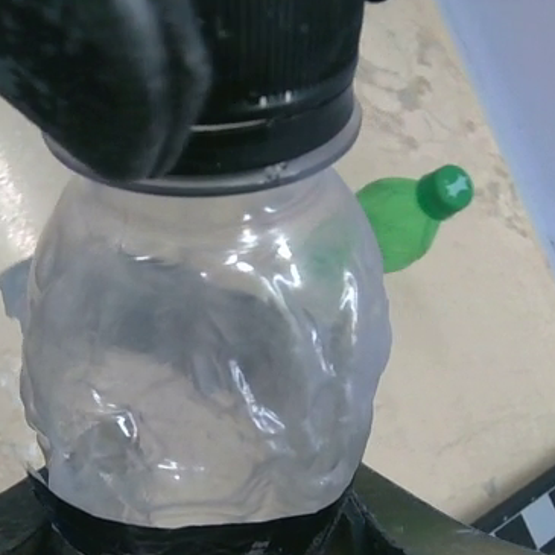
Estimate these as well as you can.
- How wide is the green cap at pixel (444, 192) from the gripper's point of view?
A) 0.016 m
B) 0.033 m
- B
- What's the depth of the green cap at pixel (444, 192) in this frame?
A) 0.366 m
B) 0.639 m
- A
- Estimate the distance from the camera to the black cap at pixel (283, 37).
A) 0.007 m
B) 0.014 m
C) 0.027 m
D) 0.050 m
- D
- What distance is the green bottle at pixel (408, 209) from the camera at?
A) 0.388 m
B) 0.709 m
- A
